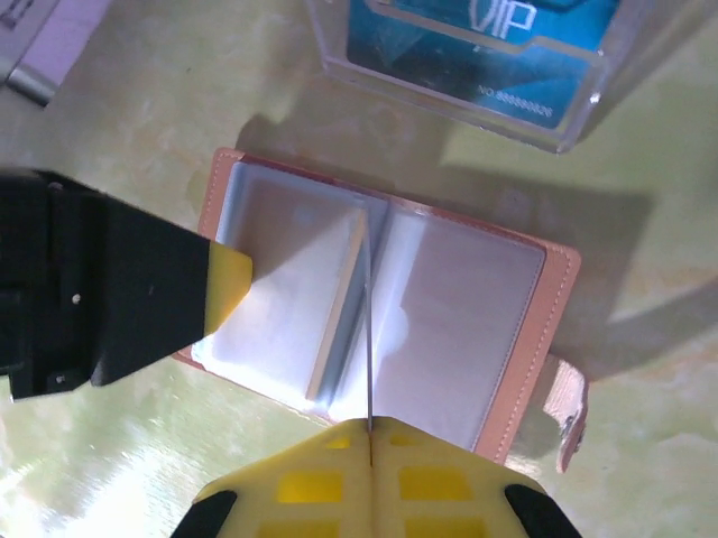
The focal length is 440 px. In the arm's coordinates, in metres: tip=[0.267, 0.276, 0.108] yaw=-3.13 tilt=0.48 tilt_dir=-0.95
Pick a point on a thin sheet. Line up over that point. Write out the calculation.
Thin sheet: pixel (368, 325)
Going straight down, the gripper lands at: (429, 351)
Offset right in the picture ~ -0.025 m
Offset up in the picture ~ 0.009 m
Picture right, in the arm's axes = (cos(yaw), sin(yaw)) = (cos(-3.13), sin(-3.13)) = (-1.000, -0.012)
Picture up, in the arm's axes = (-sin(yaw), cos(yaw)) = (0.012, -1.000)
Move = offset right * picture right + offset up * picture up = -0.025 * (-1.000, -0.012) + 0.009 * (0.012, -1.000) = (0.025, -0.009) m
New position = tip + move = (0.267, 0.276) + (0.025, -0.009) = (0.292, 0.267) m
Distance to move = sqrt(0.025**2 + (-0.009)**2) = 0.027 m
Lined up to begin with (within 0.02 m)? 0.027 >= 0.02, so no
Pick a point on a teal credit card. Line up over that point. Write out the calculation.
Teal credit card: pixel (471, 39)
Going straight down, the gripper lands at: (429, 351)
Offset right in the picture ~ 0.018 m
Offset up in the picture ~ 0.110 m
Picture right, in the arm's axes = (cos(yaw), sin(yaw)) = (cos(-3.13), sin(-3.13)) = (-1.000, -0.012)
Picture up, in the arm's axes = (-sin(yaw), cos(yaw)) = (0.012, -1.000)
Move = offset right * picture right + offset up * picture up = 0.018 * (-1.000, -0.012) + 0.110 * (0.012, -1.000) = (-0.017, -0.110) m
New position = tip + move = (0.267, 0.276) + (-0.017, -0.110) = (0.250, 0.166) m
Distance to move = sqrt((-0.017)**2 + (-0.110)**2) = 0.111 m
Lined up to begin with (within 0.02 m)? 0.111 >= 0.02, so no
